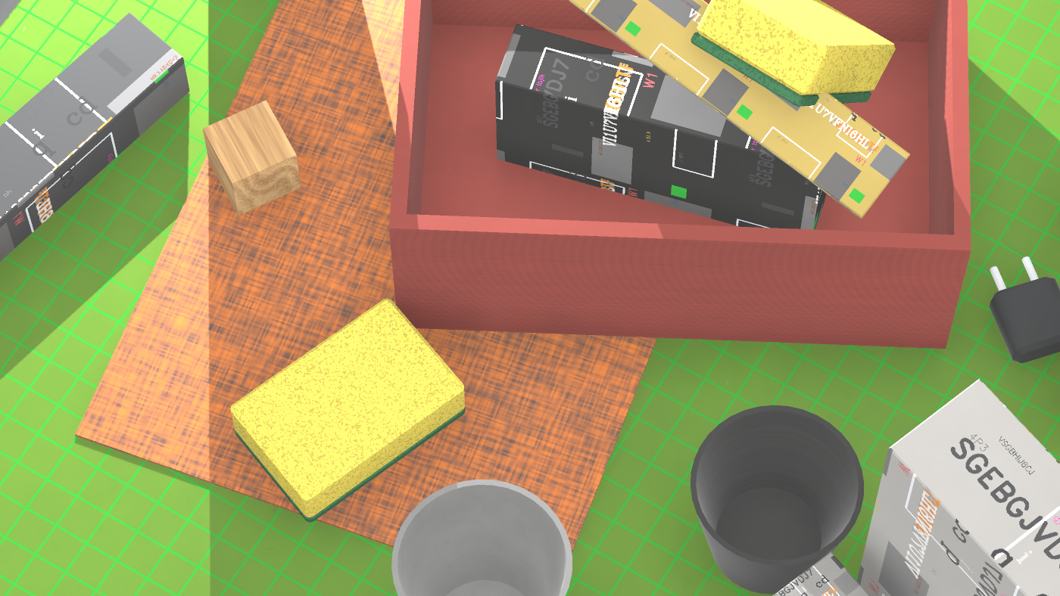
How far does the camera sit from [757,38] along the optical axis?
172.8 cm

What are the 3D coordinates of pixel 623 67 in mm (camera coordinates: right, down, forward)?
(50, -124, 1809)

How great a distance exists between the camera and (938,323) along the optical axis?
5.938 feet

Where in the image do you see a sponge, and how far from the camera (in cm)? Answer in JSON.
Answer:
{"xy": [348, 409], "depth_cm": 178.6}

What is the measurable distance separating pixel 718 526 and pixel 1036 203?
0.267m

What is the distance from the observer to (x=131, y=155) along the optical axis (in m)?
1.894

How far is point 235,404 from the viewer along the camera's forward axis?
5.867 ft

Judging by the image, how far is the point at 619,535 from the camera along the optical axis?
1.793 metres

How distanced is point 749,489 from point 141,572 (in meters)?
0.327

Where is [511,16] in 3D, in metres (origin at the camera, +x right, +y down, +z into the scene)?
(-0.011, -0.160, 1.913)

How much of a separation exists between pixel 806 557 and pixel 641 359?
0.181m

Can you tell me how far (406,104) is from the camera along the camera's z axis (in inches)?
69.63

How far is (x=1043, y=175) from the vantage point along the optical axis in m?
1.887

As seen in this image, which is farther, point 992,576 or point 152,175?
point 152,175

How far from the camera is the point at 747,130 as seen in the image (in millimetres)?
1746

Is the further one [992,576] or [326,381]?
[326,381]

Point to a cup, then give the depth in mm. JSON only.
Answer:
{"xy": [774, 494], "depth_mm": 1799}

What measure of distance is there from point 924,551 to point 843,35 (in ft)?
0.946
